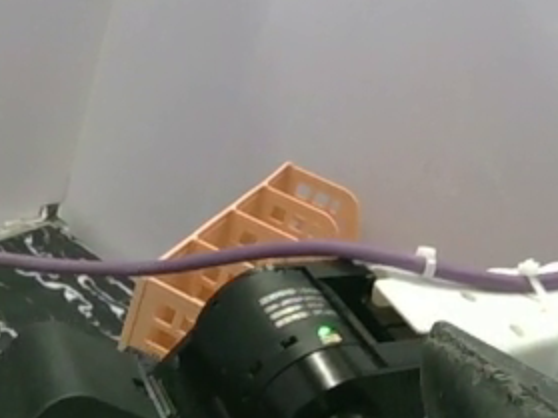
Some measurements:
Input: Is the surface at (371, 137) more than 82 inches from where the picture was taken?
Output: no
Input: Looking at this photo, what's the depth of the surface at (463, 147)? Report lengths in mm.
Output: approx. 841 millimetres
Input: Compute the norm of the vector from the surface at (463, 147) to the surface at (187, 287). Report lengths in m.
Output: approx. 0.366 metres
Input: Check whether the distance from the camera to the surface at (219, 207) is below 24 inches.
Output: no
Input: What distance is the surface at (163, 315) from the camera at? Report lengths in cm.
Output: approx. 54.4 centimetres
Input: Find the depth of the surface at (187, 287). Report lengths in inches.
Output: approx. 24.4 inches
